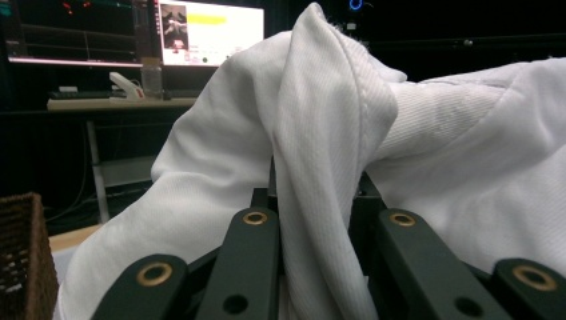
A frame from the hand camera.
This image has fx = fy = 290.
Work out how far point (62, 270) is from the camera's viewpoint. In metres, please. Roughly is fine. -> 0.38
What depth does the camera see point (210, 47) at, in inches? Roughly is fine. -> 63
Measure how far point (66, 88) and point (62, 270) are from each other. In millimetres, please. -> 1217
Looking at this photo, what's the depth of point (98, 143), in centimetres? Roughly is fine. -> 150
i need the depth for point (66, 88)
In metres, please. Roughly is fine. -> 1.28
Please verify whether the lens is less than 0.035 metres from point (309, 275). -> no
